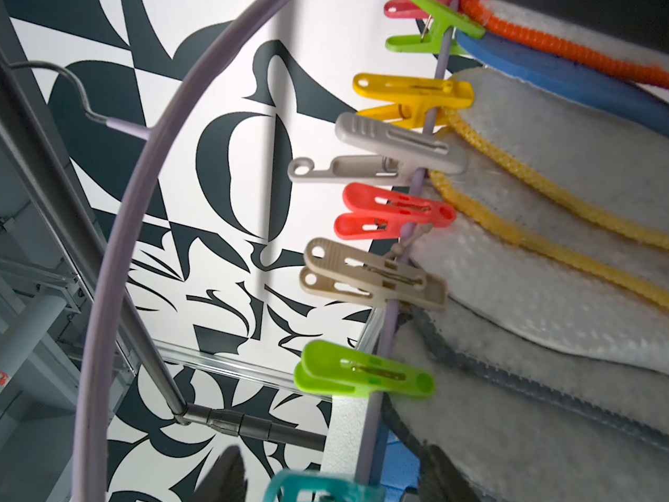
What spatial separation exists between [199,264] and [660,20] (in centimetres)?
66.8

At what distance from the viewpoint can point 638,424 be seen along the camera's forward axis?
133mm

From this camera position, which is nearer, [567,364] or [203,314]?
[567,364]

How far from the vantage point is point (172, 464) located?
794 mm

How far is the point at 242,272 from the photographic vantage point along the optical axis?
0.659 metres

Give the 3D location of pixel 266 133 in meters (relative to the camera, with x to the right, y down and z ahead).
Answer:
(-0.085, -0.137, 0.450)

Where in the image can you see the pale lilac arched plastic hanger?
(107, 290)

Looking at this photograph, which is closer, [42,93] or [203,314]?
[42,93]

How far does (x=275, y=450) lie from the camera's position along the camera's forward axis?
850 mm

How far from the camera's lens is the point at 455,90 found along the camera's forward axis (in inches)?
6.45

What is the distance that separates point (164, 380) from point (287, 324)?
1.179 feet

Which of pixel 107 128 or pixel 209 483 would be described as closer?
pixel 209 483

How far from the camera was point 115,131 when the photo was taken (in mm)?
483

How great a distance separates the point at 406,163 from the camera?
0.148 metres

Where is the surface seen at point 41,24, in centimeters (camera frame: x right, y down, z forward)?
(-32.2, -23.3, 39.8)

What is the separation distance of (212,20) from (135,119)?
17.3cm

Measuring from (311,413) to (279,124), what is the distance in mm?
727

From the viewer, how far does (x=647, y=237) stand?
0.159 m
